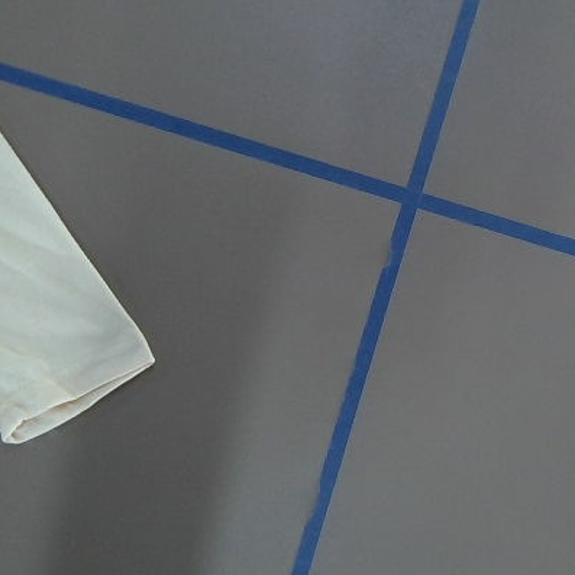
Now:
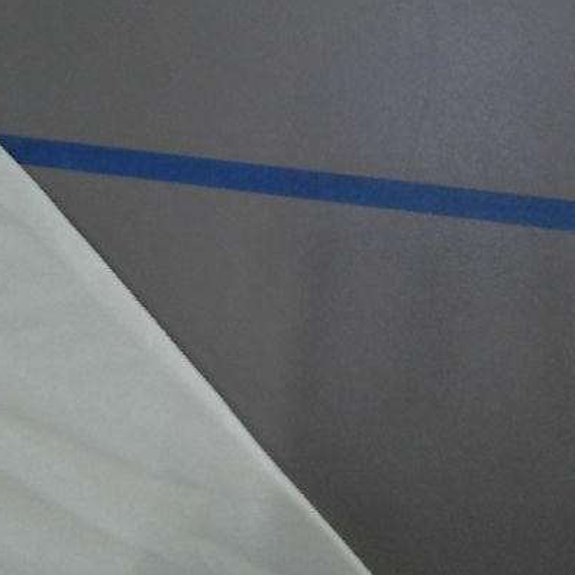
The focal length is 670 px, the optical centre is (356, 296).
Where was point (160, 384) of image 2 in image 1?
[28, 199]
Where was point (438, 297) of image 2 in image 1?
[167, 176]
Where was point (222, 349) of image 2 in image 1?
[59, 186]
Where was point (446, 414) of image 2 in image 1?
[160, 232]
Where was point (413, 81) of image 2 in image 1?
[176, 52]
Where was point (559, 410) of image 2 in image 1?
[211, 237]
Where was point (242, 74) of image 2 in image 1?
[83, 30]
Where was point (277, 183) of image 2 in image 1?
[95, 101]
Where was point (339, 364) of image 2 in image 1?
[114, 201]
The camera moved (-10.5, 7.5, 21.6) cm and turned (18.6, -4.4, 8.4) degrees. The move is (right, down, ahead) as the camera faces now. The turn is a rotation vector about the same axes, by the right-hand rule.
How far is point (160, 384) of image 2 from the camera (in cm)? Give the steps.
In image 1: (28, 199)
Lens distortion: small
With the camera's turn undone = (28, 199) rotated by (-18.6, 4.4, -8.4) degrees = (90, 462)
Shift in y = 462 - 384 = 78 px
Pixels from centre = 462 - 296 = 166 px
Depth = (focal length * move down - pixels from centre * move ahead) / shift = (670 * 7.5 - 166 * 21.6) / 78 = (5025 - 3585.6) / 78 = 1439.4 / 78 = 18.5 cm
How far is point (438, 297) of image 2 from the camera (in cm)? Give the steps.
In image 1: (167, 176)
Lens distortion: small
With the camera's turn undone = (167, 176) rotated by (-18.6, 4.4, -8.4) degrees = (222, 420)
Shift in x = 222 - 438 = -216 px
Pixels from centre = 222 - 356 = -134 px
Depth = (focal length * move right - pixels from centre * move ahead) / shift = (670 * (-10.5) - (-134) * 21.6) / (-216) = (-7035 - (-2894.4)) / (-216) = -4140.6 / (-216) = 19.2 cm
